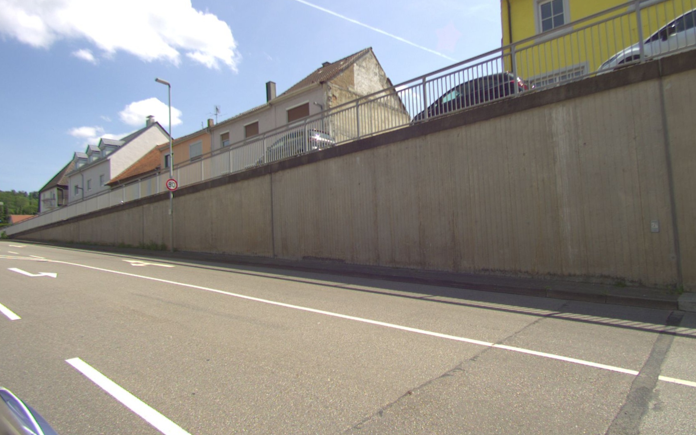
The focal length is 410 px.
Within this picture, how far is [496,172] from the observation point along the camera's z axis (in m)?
9.60

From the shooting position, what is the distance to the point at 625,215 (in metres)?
7.80

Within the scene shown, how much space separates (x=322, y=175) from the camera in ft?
44.8

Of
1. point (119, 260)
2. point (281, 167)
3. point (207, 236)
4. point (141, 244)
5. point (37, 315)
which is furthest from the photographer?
point (141, 244)

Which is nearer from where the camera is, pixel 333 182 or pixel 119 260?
pixel 333 182

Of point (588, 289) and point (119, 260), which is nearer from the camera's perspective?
point (588, 289)

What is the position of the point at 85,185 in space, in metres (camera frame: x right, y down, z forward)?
(-31.70, -3.79, 51.13)

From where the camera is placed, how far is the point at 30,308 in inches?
318

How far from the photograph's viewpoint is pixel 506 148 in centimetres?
943

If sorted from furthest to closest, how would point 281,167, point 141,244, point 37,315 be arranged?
point 141,244 → point 281,167 → point 37,315

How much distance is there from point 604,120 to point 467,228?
363 cm

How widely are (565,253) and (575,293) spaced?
1.24 meters

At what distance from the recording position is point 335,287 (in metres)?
9.97

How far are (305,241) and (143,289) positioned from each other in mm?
5331

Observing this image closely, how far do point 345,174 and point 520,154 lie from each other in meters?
5.46

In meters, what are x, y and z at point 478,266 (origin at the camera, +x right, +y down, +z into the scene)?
(3.15, 1.14, 9.86)

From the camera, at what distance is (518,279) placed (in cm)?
917

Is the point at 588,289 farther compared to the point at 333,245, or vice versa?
the point at 333,245

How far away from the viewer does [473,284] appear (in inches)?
350

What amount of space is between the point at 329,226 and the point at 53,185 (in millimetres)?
63399

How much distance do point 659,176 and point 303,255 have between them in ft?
33.2

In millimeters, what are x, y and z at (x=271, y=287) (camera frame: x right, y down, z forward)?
(-1848, 1653, 10162)

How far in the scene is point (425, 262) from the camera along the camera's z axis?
10.9m
